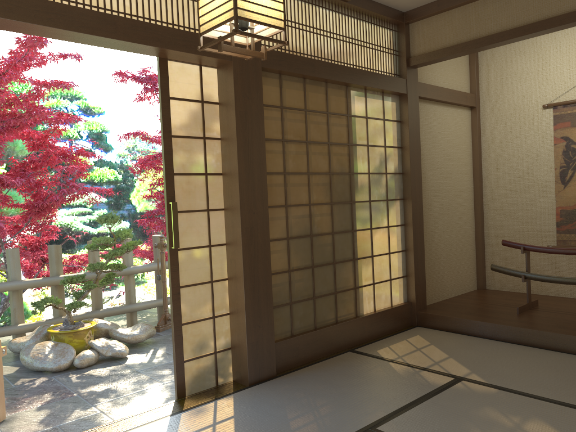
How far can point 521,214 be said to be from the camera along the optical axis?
5.43m

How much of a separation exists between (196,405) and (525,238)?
13.1ft

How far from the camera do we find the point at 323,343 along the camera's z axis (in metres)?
4.01

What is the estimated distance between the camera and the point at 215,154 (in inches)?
138

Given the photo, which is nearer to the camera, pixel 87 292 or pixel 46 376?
pixel 46 376

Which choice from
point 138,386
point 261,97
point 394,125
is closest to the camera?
point 261,97

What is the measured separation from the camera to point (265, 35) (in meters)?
1.82

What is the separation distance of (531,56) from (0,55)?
7864 millimetres

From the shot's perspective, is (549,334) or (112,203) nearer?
(549,334)

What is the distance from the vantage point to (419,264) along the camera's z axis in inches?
191

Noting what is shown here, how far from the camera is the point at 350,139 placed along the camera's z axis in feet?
14.2

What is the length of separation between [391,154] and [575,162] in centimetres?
192

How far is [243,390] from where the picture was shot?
336 cm

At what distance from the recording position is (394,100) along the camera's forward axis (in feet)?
15.6

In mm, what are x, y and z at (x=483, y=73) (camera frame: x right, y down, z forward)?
(2215, -1610, 5653)

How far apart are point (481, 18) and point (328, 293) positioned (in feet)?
8.78

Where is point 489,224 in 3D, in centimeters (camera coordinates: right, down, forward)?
(230, 9, 570)

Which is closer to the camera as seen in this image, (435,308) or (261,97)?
(261,97)

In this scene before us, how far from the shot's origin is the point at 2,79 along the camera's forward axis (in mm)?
4477

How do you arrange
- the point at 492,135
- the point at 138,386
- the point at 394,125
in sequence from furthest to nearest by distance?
the point at 492,135 > the point at 394,125 > the point at 138,386

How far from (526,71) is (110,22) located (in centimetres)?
435

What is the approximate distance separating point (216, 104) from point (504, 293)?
383 centimetres

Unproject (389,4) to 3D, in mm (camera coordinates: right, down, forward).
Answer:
(918, -1914, 4509)
